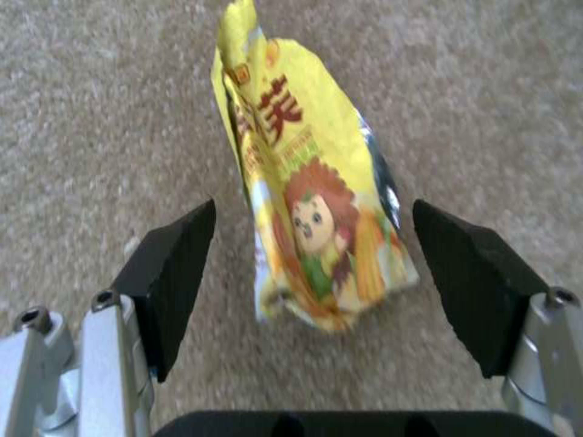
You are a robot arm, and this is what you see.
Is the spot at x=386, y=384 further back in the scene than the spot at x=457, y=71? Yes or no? No.
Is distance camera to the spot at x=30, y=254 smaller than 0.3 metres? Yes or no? Yes.
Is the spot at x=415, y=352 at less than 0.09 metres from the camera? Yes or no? No.
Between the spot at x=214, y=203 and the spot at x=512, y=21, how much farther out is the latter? 0.030 metres.
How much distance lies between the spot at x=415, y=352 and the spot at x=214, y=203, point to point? 0.106 metres.
